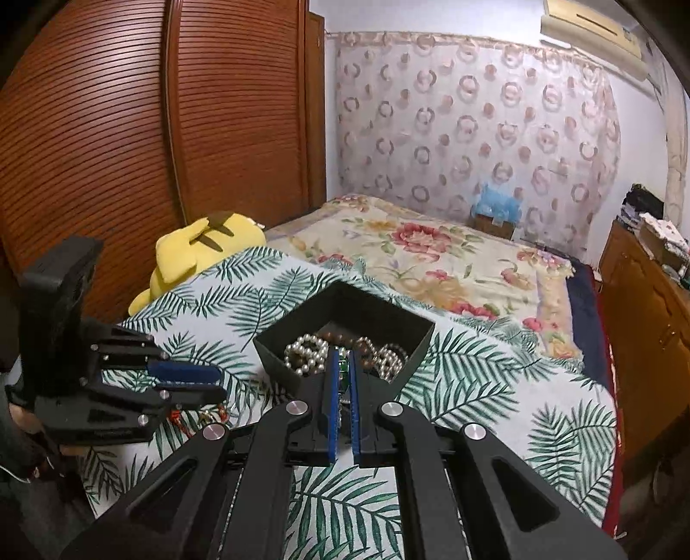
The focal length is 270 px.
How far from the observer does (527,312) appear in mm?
742

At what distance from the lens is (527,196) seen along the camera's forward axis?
4.982ft

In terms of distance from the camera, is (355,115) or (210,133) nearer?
(210,133)

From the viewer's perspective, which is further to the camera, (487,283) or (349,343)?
(487,283)

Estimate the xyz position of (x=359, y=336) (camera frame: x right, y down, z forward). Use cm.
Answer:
(2.0, 5.5, 31.6)

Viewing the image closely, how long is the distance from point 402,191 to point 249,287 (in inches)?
76.76

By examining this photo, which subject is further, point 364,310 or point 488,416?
point 364,310

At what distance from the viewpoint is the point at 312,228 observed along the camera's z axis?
1133 mm

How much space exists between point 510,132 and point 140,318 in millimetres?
2168

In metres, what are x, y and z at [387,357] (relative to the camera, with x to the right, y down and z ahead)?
(0.047, 0.071, 0.274)

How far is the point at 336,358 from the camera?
111 mm

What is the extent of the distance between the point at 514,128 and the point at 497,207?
24.63 inches

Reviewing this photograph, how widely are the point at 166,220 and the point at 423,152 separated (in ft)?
5.912

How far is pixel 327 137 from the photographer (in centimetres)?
202.5

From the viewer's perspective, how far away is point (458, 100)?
1423mm

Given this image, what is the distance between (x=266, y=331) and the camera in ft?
0.813

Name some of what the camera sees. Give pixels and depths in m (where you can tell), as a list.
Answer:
- green-bead necklace [343, 367]
- wooden dresser [647, 310]
- floral bed [431, 259]: 1.023 m
- yellow plush toy [203, 250]: 0.675 m

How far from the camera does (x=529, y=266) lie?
0.975 metres
